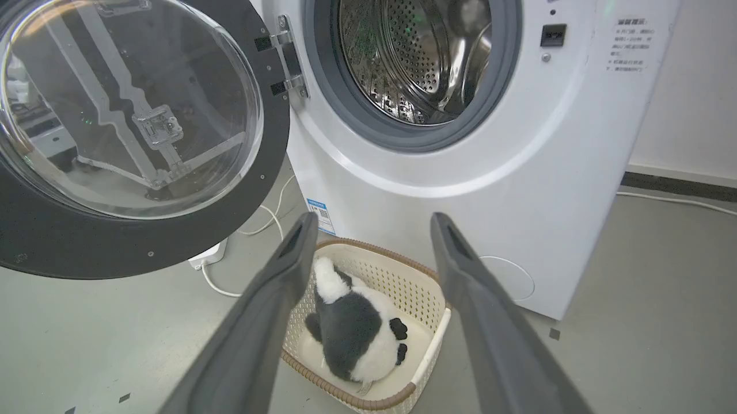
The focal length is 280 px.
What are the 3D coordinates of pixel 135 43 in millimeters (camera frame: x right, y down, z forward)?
(-299, -208, 351)

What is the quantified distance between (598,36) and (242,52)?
46.5 centimetres

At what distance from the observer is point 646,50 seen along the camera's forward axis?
0.242 m

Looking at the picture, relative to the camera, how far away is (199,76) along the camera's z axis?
1.376ft

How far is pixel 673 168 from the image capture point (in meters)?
0.693

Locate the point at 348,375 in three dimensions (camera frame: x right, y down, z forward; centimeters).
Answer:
(-2.9, 26.8, 44.0)

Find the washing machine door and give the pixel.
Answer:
(144, 247)

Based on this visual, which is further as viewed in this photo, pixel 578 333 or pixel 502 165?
pixel 578 333

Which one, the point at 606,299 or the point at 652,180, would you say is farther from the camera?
the point at 652,180

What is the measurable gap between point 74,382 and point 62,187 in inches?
22.44

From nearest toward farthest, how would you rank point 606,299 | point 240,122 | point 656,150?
point 240,122 < point 606,299 < point 656,150

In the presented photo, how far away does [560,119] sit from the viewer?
31.6 cm

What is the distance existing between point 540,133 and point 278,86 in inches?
16.93

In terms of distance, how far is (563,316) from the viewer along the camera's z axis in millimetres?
495

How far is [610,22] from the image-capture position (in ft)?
0.808

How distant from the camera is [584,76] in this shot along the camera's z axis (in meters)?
0.281

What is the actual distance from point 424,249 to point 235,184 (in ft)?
1.257

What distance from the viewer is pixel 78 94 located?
32.4 cm
